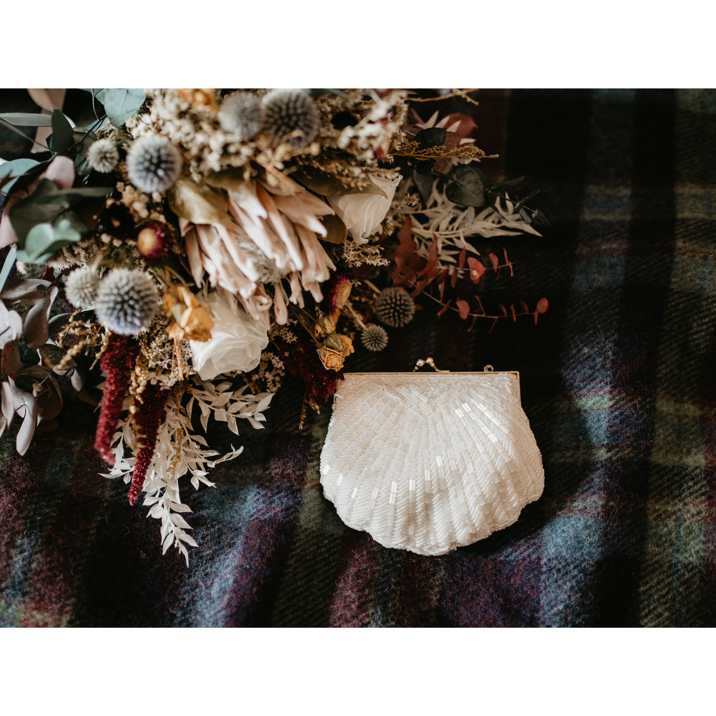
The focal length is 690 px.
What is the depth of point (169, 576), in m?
0.60
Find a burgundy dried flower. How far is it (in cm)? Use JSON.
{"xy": [114, 389], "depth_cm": 49.6}
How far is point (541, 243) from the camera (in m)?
0.68
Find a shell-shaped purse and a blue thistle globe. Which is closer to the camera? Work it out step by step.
Shell-shaped purse: at (430, 457), depth ~ 59.3 cm
Blue thistle globe: at (126, 301), depth ~ 46.6 cm
Depths: 46.6 < 59.3
Closer: blue thistle globe
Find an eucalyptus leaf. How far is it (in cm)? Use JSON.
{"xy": [47, 206], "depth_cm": 47.0}
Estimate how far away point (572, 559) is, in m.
0.60
